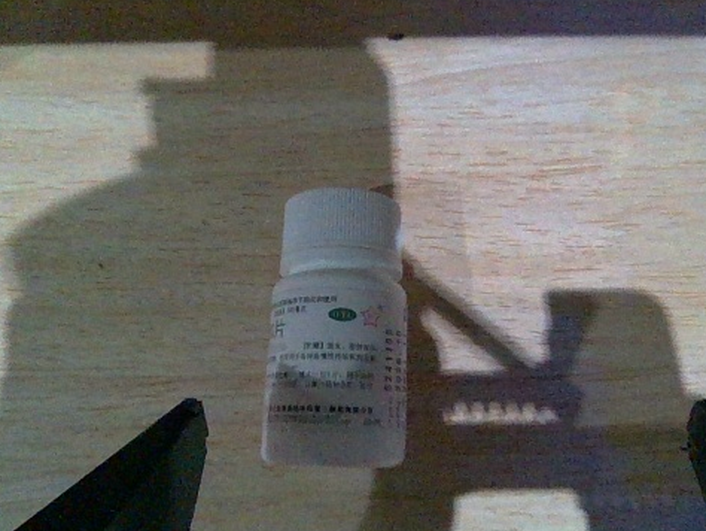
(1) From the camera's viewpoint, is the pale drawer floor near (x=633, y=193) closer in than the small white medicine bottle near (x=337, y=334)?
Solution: no
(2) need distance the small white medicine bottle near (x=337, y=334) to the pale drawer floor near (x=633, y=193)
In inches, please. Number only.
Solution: 3.5
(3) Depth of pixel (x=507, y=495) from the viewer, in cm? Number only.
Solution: 13.0
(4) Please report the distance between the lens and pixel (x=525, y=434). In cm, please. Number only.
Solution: 13.4
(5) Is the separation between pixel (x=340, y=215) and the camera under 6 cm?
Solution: no
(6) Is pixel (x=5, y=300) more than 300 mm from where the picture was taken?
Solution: no
